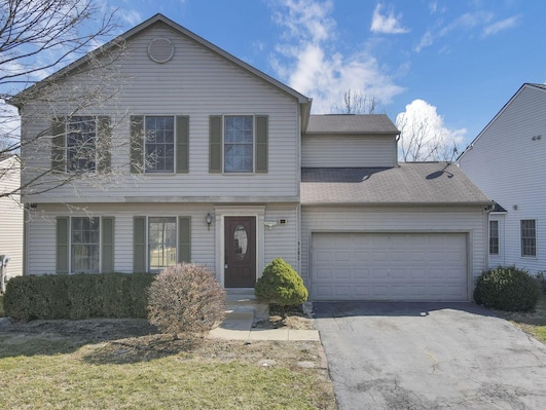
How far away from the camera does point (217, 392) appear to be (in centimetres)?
485

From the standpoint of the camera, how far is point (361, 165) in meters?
14.2

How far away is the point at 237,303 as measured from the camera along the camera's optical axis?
369 inches

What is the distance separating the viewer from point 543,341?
7246 millimetres

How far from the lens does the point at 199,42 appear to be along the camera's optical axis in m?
10.3

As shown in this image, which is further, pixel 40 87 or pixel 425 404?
pixel 40 87

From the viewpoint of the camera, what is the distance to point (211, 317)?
7.21m

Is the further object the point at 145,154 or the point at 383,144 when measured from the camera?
the point at 383,144

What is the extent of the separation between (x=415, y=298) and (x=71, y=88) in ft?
35.5

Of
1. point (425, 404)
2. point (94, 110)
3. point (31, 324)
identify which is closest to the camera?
point (425, 404)

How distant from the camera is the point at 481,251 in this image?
1097 centimetres

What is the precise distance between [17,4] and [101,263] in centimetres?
666

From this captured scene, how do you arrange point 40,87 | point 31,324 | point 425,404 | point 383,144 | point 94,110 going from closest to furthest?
1. point 425,404
2. point 40,87
3. point 31,324
4. point 94,110
5. point 383,144

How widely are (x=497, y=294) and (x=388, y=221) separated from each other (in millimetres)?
3512

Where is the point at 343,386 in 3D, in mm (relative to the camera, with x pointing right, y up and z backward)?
(1036, -2655, -5202)

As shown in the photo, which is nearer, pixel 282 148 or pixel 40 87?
pixel 40 87

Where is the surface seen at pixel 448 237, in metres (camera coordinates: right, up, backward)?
(5.44, -1.02, -11.10)

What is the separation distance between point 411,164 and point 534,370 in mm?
9508

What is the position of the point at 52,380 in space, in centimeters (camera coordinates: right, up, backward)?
(-319, -256, -531)

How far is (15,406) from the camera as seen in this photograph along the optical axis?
14.9 feet

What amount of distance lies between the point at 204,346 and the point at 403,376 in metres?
3.58

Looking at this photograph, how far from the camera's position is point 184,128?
1035cm

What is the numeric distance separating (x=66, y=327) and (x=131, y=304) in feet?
4.60
